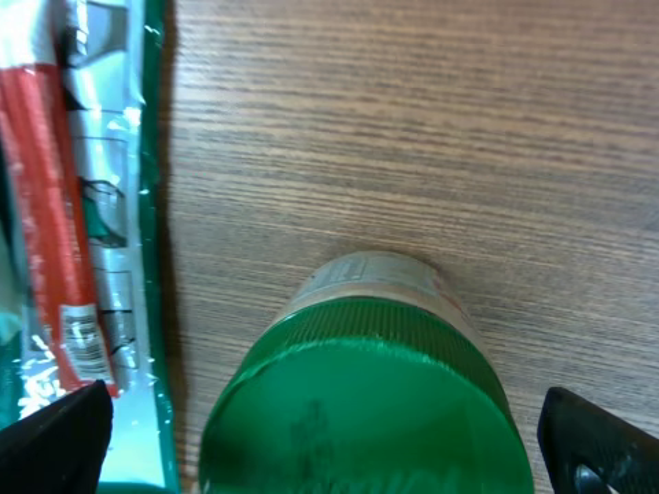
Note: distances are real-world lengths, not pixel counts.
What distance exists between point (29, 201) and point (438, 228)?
0.146m

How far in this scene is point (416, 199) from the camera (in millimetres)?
156

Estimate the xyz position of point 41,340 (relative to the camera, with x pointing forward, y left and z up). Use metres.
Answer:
(0.176, 0.115, -0.038)

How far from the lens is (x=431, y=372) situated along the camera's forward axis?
0.078 meters

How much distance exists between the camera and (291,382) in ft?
0.267

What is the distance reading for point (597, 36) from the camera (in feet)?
0.453

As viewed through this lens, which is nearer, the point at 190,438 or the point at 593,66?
the point at 593,66

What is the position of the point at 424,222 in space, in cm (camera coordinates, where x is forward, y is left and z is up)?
(15.7, -3.3, 0.8)

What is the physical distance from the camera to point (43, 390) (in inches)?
7.14

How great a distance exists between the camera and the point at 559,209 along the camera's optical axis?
0.489ft

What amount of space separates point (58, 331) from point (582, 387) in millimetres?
193

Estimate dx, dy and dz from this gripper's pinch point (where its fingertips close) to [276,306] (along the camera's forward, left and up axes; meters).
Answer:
(0.076, 0.019, 0.012)

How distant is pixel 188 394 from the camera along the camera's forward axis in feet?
0.606

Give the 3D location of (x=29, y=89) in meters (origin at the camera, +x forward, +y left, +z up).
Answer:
(0.146, 0.100, 0.053)

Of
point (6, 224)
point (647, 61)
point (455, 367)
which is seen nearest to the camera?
point (455, 367)

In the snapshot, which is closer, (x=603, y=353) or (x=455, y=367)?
(x=455, y=367)

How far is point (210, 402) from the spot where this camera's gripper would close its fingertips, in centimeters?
10.6

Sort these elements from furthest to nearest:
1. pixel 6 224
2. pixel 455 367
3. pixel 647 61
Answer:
pixel 6 224 → pixel 647 61 → pixel 455 367

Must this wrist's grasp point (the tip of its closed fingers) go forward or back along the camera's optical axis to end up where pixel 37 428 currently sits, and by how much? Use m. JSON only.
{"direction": "back", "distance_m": 0.023}

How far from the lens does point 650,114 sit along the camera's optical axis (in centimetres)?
14.0

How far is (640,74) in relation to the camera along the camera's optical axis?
5.44 inches

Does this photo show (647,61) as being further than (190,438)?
No

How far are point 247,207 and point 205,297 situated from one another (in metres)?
0.040

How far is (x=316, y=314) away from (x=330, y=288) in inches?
0.78

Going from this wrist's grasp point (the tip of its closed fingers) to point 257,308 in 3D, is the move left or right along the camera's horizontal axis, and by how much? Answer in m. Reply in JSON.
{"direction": "left", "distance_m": 0.027}

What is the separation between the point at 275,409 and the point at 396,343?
0.026 m

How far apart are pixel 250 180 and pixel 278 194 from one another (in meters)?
0.011
